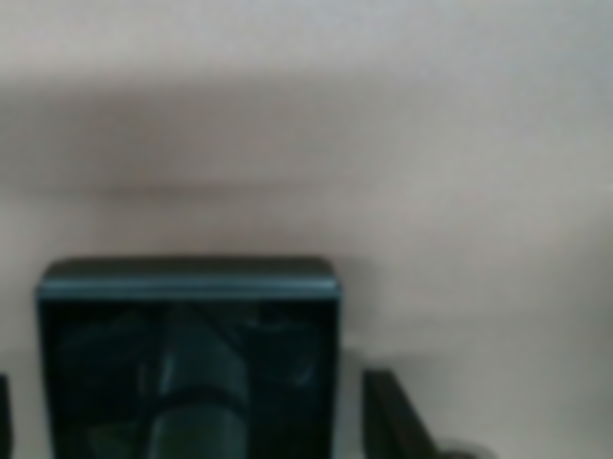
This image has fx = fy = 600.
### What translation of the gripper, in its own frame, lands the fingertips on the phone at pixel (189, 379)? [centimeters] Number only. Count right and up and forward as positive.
0.2, 1.1, -2.0

